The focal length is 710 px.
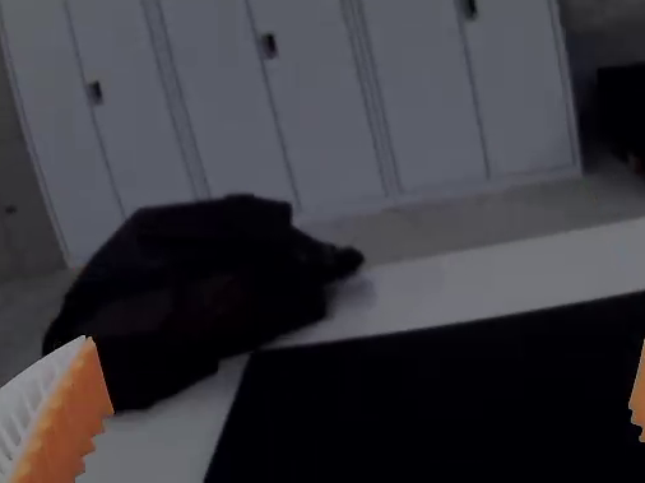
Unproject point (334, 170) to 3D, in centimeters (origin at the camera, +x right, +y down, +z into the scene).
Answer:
(5.7, -34.3, 338.5)

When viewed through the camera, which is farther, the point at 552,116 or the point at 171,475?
the point at 552,116

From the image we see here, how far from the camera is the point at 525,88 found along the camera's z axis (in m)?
3.17

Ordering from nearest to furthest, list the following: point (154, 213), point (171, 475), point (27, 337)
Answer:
point (171, 475) → point (154, 213) → point (27, 337)

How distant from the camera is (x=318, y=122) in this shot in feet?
10.85

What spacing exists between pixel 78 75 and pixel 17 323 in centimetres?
127.2

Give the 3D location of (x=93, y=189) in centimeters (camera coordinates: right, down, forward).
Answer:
(-120.9, -27.2, 349.0)

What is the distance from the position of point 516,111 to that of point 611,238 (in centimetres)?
236.6

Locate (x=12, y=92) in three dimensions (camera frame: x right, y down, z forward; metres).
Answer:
(-1.683, -0.791, 3.310)

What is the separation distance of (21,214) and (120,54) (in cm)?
108.4

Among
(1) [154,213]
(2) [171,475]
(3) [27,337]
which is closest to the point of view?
(2) [171,475]

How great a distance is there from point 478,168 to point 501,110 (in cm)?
31.1

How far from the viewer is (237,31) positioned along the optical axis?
315.9 centimetres

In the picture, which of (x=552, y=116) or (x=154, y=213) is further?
(x=552, y=116)

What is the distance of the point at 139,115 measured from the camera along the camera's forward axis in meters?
3.33

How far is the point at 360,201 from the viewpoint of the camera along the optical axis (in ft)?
11.27

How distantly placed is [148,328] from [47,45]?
2.96 meters

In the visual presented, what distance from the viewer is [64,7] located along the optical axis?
3140mm

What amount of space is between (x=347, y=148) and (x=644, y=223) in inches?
94.72

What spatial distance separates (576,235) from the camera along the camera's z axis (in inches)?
40.40

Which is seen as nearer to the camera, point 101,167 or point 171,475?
point 171,475

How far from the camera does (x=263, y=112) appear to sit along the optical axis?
10.836 feet

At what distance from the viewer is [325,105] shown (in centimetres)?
326.9
